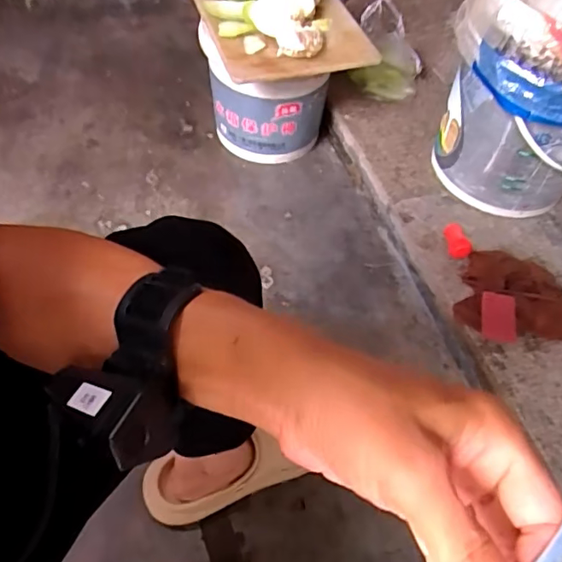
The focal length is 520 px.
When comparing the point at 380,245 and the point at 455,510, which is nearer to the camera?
the point at 455,510

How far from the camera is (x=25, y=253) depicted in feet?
1.02

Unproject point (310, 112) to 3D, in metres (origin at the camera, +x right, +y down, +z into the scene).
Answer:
(0.060, -0.342, 1.027)

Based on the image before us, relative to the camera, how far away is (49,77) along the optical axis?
4.018 feet

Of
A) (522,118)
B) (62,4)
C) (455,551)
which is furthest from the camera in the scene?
(62,4)

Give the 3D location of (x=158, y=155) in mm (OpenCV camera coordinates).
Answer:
(-260, -269, 1115)

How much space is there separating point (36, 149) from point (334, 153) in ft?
2.10

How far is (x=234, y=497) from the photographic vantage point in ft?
2.33

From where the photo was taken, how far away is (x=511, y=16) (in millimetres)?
689

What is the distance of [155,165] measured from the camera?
3.560ft

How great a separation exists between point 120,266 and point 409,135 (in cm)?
92.0

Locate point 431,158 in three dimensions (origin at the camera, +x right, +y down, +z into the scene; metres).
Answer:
(0.304, -0.248, 1.015)

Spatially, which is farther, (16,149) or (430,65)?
(430,65)

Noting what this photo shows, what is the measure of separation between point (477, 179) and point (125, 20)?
103.2 centimetres

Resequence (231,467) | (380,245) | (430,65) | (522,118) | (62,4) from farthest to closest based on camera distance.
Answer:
(62,4) > (430,65) > (380,245) > (522,118) > (231,467)

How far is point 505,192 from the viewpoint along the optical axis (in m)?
0.91

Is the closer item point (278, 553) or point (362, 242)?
point (278, 553)

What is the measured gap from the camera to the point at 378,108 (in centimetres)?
112.3

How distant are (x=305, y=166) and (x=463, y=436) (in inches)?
37.54

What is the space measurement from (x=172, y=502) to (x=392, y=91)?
0.92m

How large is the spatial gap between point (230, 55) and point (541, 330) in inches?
27.00

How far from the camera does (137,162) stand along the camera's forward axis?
1.09 m

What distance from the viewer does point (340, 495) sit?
754 mm
